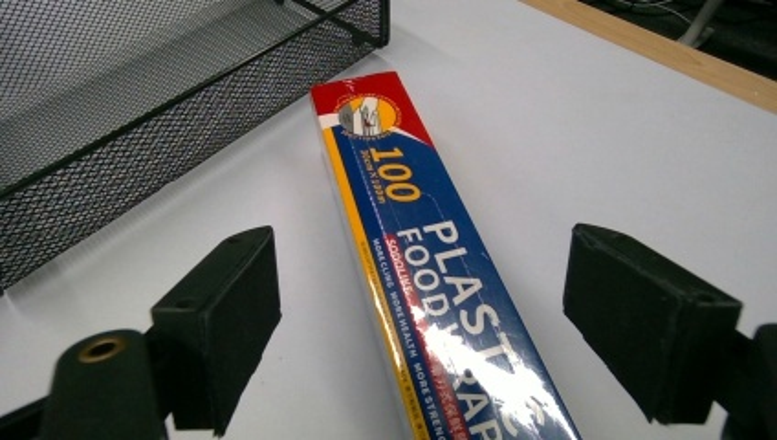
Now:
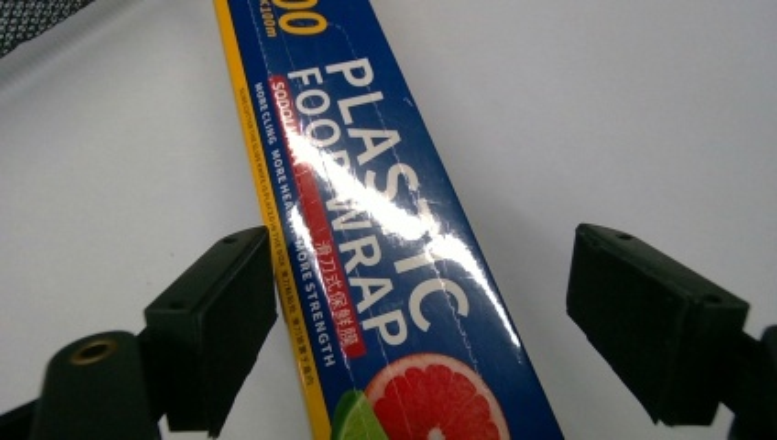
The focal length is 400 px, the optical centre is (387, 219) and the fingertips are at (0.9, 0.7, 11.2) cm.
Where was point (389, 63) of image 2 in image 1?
[468, 225]
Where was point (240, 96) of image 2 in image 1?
[362, 247]
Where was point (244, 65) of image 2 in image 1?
[363, 224]
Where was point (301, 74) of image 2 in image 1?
[406, 233]
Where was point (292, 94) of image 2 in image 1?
[401, 249]
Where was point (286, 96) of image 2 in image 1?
[398, 250]
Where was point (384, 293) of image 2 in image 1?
[483, 406]
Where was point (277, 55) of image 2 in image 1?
[388, 218]
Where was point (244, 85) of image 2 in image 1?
[364, 239]
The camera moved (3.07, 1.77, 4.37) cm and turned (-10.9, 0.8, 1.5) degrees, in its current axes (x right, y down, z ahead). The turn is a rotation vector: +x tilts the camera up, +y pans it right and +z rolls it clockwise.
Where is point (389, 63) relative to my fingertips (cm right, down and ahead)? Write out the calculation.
Same point in image 1: (468, 225)
Lens distortion: small
Corrected for the turn = (468, 225) rotated by (10.9, -0.8, -1.5) degrees = (463, 146)
Parallax in y = 146 - 63 = 83 px
Pixels from centre = 146 - 219 = -73 px
Depth = (focal length × move down - pixels from centre × move ahead) / parallax = (400 × 1.77 - (-73) × 4.37) / 83 = (708 - (-319.01)) / 83 = 1027.01 / 83 = 12.4 cm
Right of the camera = (x - centre x) × depth / focal length = (389 - 387) × 12.4 / 400 = 0.1 cm
Down from the camera = (y - centre y) × depth / focal length = (63 - 219) × 12.4 / 400 = -4.8 cm
From the fingertips = (right, down, depth) - fingertips = (0.1, -4.8, 12.4) - (0.9, 0.7, 11.2) = (-0.8, -5.5, 1.2) cm
Would closing now pinch that exact spot? no
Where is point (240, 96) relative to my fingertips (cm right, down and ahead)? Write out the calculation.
Same point in image 1: (362, 247)
Lens distortion: small
Corrected for the turn = (362, 247) rotated by (10.9, -0.8, -1.5) degrees = (356, 171)
Parallax in x = 356 - 240 = 116 px
Pixels from centre = 356 - 387 = -31 px
Depth = (focal length × move right - pixels from centre × move ahead) / parallax = (400 × 3.07 - (-31) × 4.37) / 116 = (1228 - (-135.47)) / 116 = 1363.47 / 116 = 11.8 cm
Right of the camera = (x - centre x) × depth / focal length = (240 - 387) × 11.8 / 400 = -4.3 cm
Down from the camera = (y - centre y) × depth / focal length = (96 - 219) × 11.8 / 400 = -3.6 cm
From the fingertips = (right, down, depth) - fingertips = (-4.3, -3.6, 11.8) - (0.9, 0.7, 11.2) = (-5.2, -4.3, 0.6) cm
Would closing now pinch that exact spot? no
